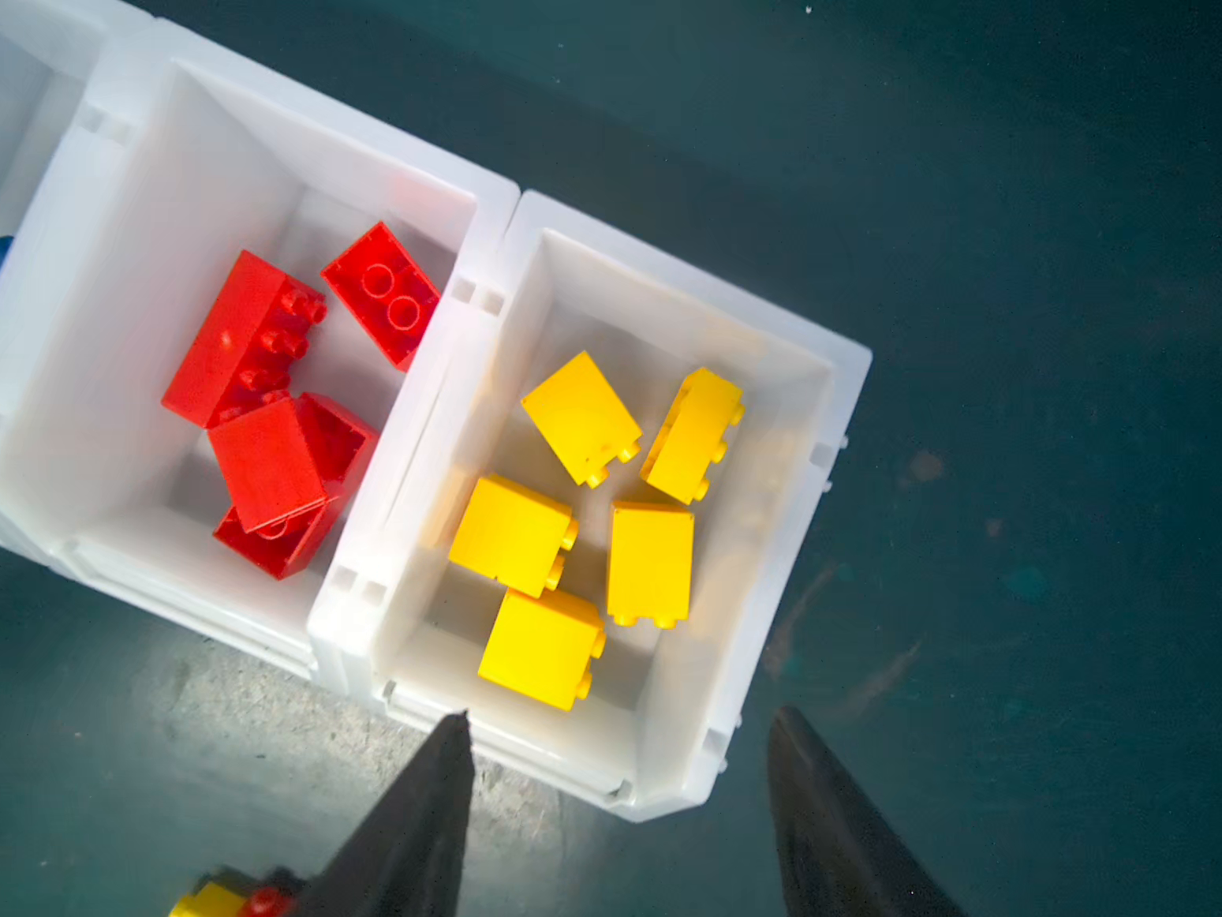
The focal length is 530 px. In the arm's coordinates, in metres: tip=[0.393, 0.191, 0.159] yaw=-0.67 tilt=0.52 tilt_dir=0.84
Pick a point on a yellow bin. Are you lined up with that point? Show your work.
Yellow bin: at (823, 411)
Going straight down, the gripper lands at: (589, 584)
Error right in the picture ≈ 0.073 m
Error up in the picture ≈ 0.064 m
Picture right, in the arm's axes = (cos(yaw), sin(yaw)) = (cos(-0.67), sin(-0.67)) = (0.784, -0.621)
Picture up, in the arm's axes = (-sin(yaw), cos(yaw)) = (0.621, 0.784)
Move = error right × picture right + error up × picture up = 0.073 × (0.784, -0.621) + 0.064 × (0.621, 0.784) = (0.097, 0.005) m
Target = tip + move = (0.393, 0.191) + (0.097, 0.005) = (0.490, 0.196) m
Distance to move = √(0.097² + 0.005²) = 0.097 m
Lined up (within 0.02 m)? 0.097 ≥ 0.02, so no
